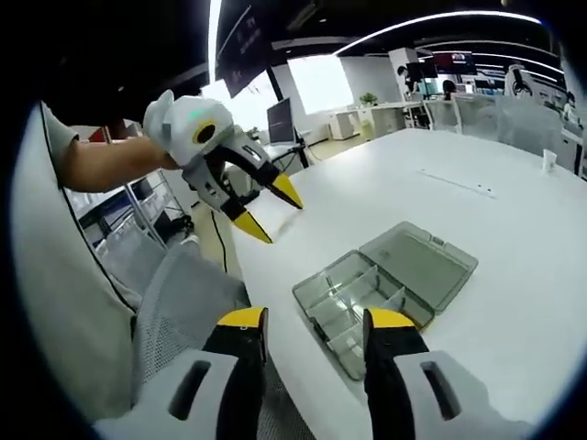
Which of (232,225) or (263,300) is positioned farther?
(232,225)

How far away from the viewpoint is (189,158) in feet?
0.523

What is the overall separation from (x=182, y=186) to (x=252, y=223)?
14.563 ft

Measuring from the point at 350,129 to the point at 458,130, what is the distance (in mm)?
3462

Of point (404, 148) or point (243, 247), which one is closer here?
point (243, 247)

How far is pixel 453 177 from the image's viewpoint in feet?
1.453

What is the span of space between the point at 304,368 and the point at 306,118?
4857mm

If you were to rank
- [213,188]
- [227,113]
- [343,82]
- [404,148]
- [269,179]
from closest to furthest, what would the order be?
[227,113]
[213,188]
[269,179]
[404,148]
[343,82]

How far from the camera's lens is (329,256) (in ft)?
1.208

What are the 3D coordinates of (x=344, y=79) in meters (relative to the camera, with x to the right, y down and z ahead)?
(0.925, -3.773, 3.978)

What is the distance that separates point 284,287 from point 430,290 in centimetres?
24.4

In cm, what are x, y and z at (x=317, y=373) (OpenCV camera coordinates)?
(1.1, 19.1, 19.1)

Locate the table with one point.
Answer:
(514, 238)

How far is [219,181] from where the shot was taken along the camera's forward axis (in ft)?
0.657

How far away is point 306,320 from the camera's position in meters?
0.267

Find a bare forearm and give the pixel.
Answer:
[110, 160]

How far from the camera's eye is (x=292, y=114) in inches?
30.87

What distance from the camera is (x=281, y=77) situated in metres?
3.547

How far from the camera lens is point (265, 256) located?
436 millimetres
